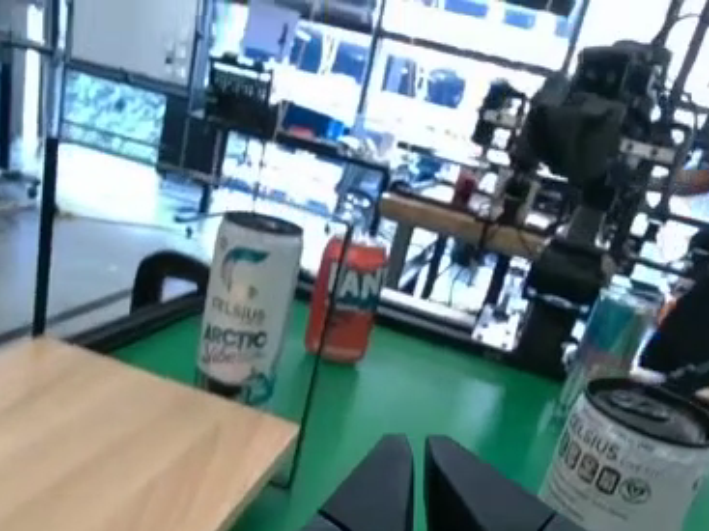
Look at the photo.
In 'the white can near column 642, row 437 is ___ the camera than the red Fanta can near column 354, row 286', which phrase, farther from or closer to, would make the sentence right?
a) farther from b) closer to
b
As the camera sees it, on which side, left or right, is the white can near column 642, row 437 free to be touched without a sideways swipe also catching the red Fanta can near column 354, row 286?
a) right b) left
a
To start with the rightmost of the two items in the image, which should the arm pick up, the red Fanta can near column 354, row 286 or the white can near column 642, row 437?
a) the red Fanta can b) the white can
b
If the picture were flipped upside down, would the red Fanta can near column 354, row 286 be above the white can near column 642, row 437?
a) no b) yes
a
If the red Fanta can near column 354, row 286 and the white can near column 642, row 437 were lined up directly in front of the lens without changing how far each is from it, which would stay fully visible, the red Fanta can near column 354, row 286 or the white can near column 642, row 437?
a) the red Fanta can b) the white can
b
